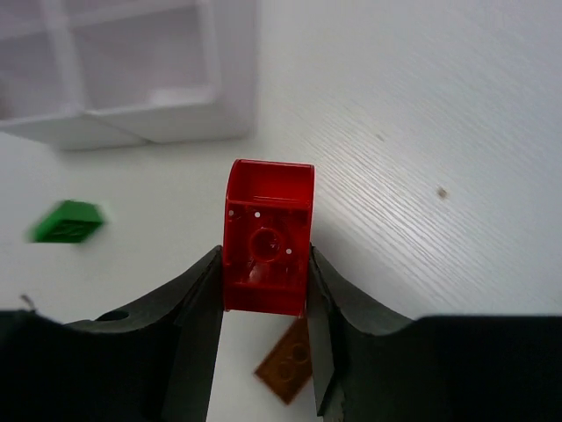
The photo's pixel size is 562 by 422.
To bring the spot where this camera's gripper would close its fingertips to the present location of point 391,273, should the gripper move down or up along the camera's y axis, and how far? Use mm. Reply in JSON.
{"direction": "down", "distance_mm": 22}

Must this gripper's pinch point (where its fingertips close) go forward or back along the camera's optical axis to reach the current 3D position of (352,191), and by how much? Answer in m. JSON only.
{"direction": "forward", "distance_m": 0.091}

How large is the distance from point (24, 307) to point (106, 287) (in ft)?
0.300

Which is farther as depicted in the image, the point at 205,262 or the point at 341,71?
the point at 341,71

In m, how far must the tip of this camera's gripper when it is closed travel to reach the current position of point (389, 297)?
0.117

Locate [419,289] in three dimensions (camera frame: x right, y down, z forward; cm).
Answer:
(9.0, 4.8, 22.3)

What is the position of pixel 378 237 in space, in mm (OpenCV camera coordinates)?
(66, 15, 233)

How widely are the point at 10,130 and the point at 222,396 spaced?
0.249 m

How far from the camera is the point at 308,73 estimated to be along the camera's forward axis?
0.842 feet

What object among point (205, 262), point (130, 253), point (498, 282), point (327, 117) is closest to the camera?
point (205, 262)

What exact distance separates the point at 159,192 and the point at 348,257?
6.28 inches

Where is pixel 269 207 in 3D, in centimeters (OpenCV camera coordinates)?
(-0.4, -0.3, 12.6)

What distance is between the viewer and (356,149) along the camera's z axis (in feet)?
0.794

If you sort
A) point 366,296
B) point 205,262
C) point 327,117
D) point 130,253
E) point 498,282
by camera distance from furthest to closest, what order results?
point 130,253
point 327,117
point 498,282
point 205,262
point 366,296

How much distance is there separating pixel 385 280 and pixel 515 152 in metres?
0.115

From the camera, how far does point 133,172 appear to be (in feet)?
0.950

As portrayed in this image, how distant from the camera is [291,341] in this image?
0.232 metres

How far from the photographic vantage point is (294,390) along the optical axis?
0.226m

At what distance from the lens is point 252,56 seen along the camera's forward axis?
0.243 meters

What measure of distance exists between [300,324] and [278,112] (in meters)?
0.155

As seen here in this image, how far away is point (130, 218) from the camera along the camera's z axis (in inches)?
11.27

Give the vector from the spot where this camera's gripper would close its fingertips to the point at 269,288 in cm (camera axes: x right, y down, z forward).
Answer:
(0.2, 1.0, -2.2)

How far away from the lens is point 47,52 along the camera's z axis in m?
0.287

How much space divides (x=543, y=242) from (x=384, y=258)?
0.095 meters

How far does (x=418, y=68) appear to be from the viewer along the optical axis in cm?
23.6

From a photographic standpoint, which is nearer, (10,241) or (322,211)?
(322,211)

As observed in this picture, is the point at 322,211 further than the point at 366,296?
Yes
